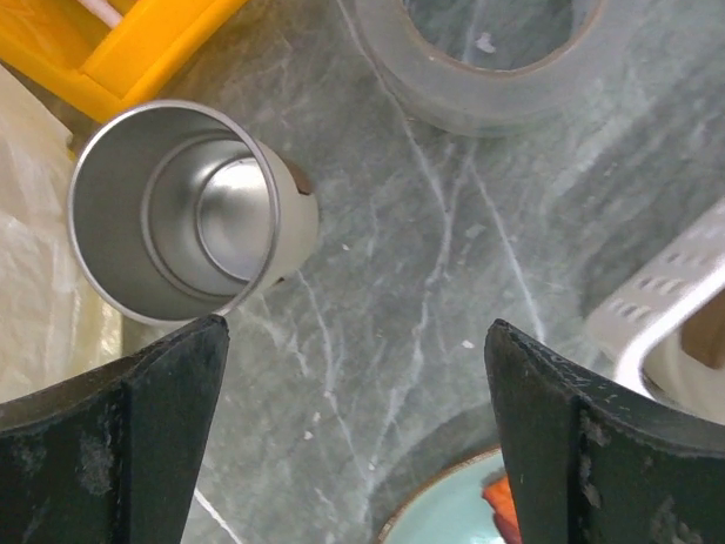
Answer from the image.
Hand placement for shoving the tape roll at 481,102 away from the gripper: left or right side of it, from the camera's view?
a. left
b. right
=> a
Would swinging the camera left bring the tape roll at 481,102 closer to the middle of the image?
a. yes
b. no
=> b
